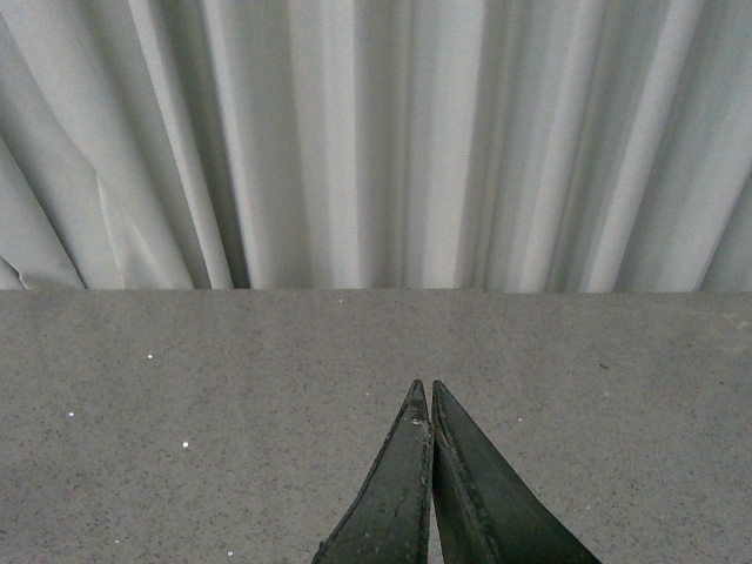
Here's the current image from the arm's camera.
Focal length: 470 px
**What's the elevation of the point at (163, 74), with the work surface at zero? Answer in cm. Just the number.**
28.2

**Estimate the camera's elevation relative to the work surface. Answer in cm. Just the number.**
35.0

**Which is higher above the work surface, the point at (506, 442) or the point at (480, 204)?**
point at (480, 204)

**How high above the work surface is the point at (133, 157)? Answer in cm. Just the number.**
19.1

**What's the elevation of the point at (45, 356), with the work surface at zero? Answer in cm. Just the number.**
0.0

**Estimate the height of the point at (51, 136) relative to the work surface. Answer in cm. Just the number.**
21.2

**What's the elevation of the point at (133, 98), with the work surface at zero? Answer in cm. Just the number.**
25.4

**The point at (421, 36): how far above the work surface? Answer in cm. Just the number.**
31.2

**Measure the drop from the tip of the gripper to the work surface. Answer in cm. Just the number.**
27.8

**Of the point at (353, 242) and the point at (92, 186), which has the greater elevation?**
point at (92, 186)

